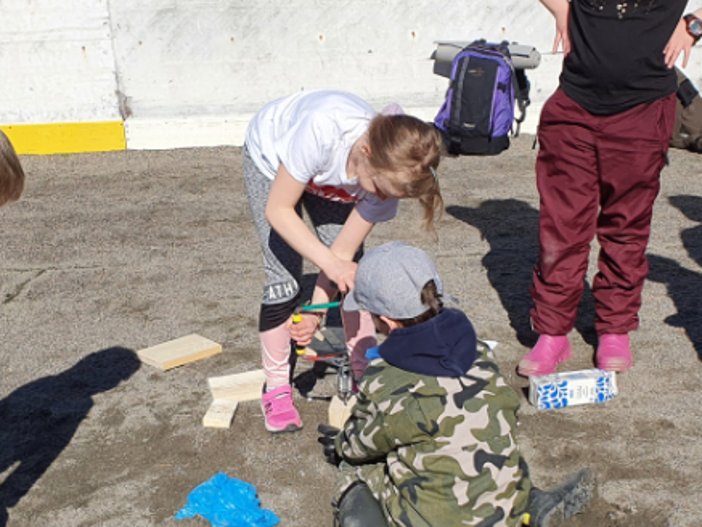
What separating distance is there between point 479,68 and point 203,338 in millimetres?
2120

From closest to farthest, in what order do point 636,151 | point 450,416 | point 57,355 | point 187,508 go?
point 450,416, point 187,508, point 636,151, point 57,355

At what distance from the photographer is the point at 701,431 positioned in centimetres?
418

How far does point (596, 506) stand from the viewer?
3.67 m

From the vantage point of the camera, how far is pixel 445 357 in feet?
10.5

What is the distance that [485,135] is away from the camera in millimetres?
5835

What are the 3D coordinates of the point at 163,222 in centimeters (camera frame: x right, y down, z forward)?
(-128, -27, 736)

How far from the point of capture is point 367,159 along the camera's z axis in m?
3.68

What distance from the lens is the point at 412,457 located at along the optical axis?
10.8 ft

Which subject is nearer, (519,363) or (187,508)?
(187,508)

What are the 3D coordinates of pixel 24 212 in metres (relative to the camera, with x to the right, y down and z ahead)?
(-2.32, -0.35, 7.72)

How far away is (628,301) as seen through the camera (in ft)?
15.7

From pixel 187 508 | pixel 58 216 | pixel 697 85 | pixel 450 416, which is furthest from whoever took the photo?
pixel 697 85

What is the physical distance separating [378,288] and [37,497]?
1.67 m

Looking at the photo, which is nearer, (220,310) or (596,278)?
(596,278)

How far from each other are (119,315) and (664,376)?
9.48 ft

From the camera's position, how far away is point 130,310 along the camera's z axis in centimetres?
583

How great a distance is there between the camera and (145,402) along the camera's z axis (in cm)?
475

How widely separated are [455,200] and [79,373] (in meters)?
3.43

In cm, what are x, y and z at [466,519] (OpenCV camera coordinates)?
(37, 81, 328)

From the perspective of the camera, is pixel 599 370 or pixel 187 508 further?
pixel 599 370

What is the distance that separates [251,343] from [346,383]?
3.39 feet

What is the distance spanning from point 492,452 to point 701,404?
1580 mm
